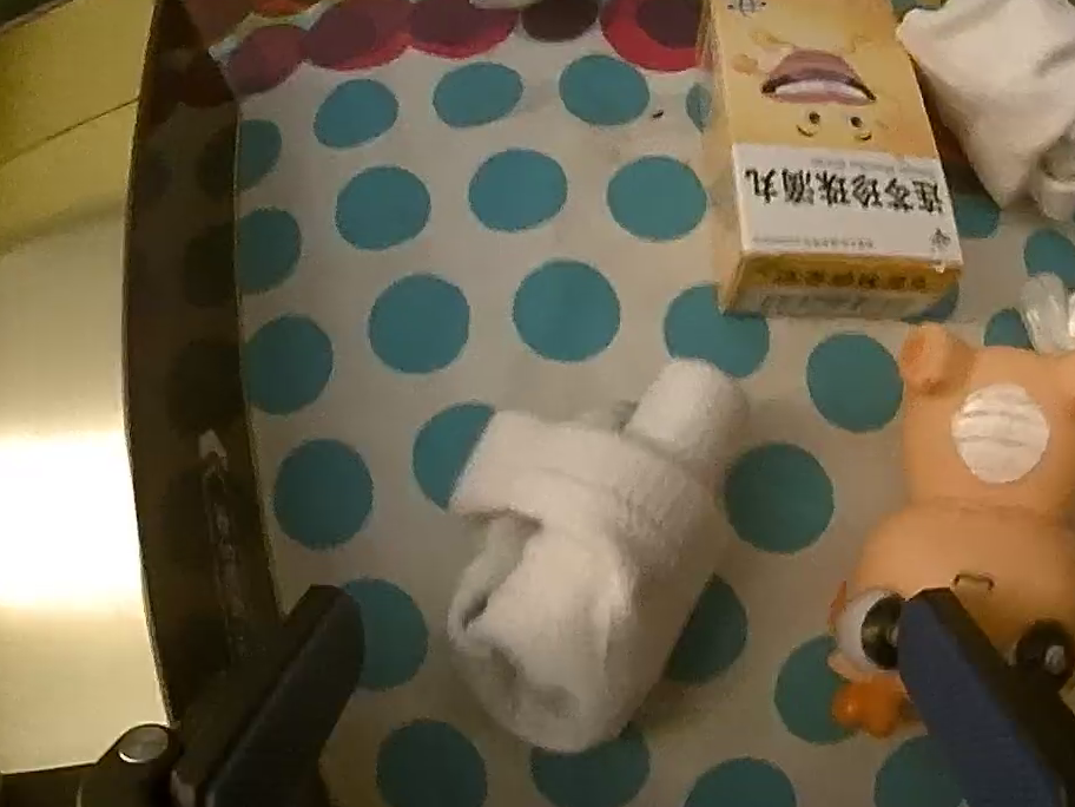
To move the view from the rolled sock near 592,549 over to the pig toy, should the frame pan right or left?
Right
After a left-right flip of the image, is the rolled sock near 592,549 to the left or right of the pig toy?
Right
